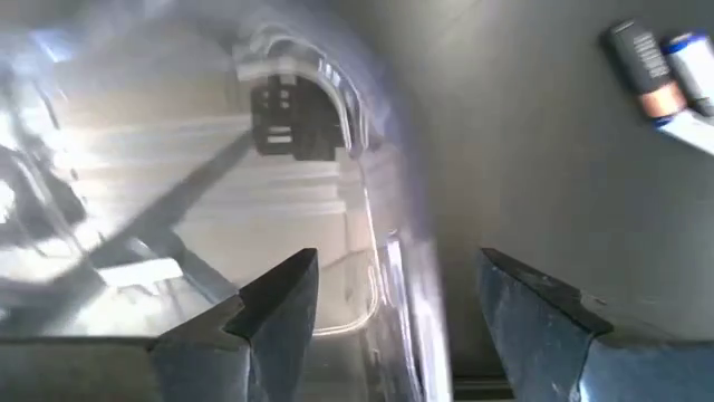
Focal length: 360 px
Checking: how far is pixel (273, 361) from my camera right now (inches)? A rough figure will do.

3 in.

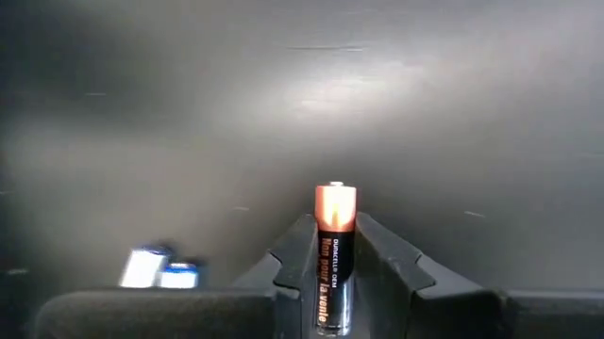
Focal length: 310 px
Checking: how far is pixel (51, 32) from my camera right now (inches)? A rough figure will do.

5 in.

